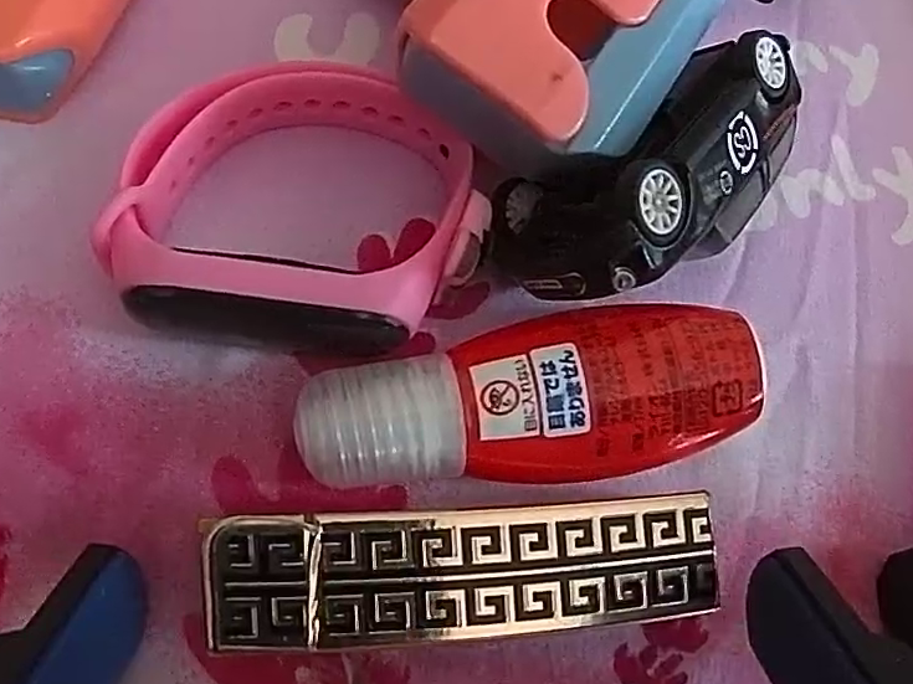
If the image were flipped top-to-bottom, would the black toy car lie to the right or left of the orange-and-blue toy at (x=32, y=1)?
Right.

In the camera's image, would moving the red bottle at (x=591, y=392) straight to the left head it toward the orange-and-blue toy?
Yes.

If the photo is rotated 90 degrees clockwise, which ends up farther left: the orange-and-blue toy or the black toy car?
The black toy car.

